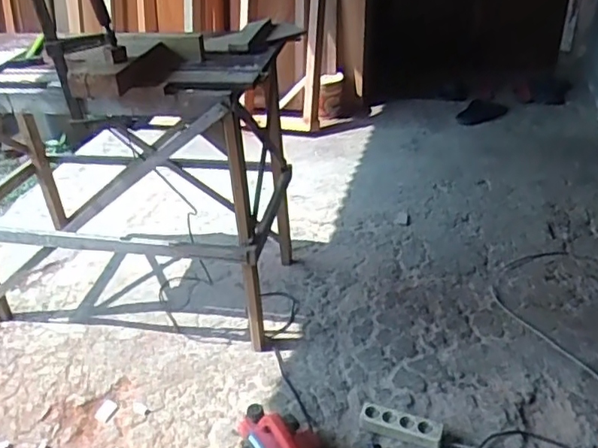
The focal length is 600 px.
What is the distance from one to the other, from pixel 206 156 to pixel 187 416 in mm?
805

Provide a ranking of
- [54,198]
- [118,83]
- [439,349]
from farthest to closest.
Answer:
[54,198]
[439,349]
[118,83]

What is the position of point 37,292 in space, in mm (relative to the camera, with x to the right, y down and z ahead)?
(-867, 225, 1974)

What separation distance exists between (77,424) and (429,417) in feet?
3.015

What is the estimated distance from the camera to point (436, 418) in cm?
153.2

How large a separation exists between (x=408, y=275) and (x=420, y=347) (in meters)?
0.331

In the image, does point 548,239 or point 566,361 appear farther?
point 548,239

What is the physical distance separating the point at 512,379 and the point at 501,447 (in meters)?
0.224

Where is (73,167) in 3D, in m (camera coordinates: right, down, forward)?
(-0.909, -0.229, 2.401)

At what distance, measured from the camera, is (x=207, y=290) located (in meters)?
1.986

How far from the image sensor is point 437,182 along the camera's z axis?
252.4cm

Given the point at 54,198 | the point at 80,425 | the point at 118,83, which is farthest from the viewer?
the point at 54,198

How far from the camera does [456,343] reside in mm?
1777

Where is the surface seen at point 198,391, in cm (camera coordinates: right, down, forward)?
(-27.2, 45.4, 163.4)

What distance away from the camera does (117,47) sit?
1338 mm

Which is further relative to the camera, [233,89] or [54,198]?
[54,198]

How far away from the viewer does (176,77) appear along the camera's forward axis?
141.6 centimetres

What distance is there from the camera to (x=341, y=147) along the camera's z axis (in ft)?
9.377

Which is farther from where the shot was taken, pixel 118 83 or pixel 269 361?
pixel 269 361

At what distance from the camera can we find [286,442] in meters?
1.362

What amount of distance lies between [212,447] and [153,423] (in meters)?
0.177

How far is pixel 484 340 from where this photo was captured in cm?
177.3

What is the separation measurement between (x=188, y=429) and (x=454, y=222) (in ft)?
4.145
